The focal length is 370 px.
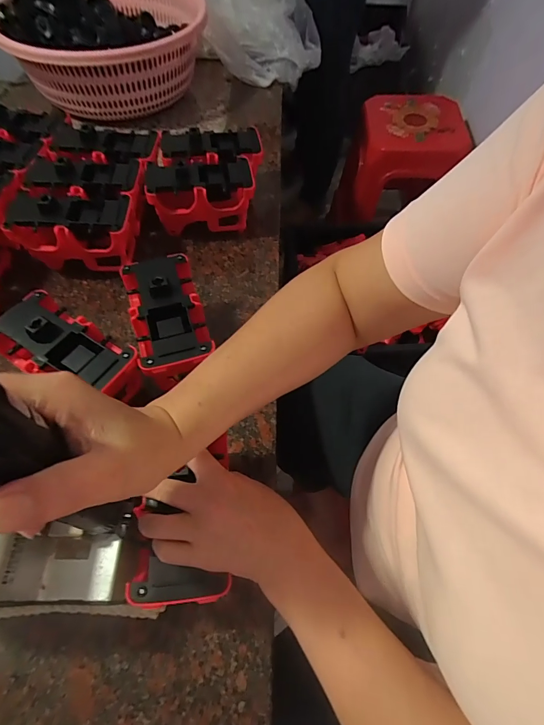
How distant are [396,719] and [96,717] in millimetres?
255

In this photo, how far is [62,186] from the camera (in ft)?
1.734

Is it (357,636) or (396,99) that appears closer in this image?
(357,636)

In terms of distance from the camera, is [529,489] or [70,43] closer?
[529,489]

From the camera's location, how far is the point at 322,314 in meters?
0.300

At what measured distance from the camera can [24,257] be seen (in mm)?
564

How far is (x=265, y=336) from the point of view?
29.0cm

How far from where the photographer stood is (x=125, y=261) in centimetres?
53.4

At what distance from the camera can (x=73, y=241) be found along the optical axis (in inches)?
19.55

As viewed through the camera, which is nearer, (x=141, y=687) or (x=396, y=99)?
(x=141, y=687)

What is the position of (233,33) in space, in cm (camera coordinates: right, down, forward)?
(-7.9, -65.8, 78.4)

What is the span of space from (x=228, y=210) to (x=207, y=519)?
1.484ft

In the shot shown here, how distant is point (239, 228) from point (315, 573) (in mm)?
507

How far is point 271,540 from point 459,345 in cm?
18.9

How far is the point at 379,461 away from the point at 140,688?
0.964 feet

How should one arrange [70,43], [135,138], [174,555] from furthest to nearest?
1. [70,43]
2. [135,138]
3. [174,555]

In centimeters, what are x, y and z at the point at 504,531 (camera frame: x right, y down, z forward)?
(11.0, 8.0, 17.3)

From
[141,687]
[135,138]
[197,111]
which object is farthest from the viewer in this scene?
[197,111]

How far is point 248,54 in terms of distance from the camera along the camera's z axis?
2.733 feet

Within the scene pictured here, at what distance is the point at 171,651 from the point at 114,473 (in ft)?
0.861

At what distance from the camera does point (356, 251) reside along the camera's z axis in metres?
0.310

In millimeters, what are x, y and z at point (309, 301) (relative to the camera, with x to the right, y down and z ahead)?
(30, -49, 310)

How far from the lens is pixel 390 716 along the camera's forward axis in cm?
21.1
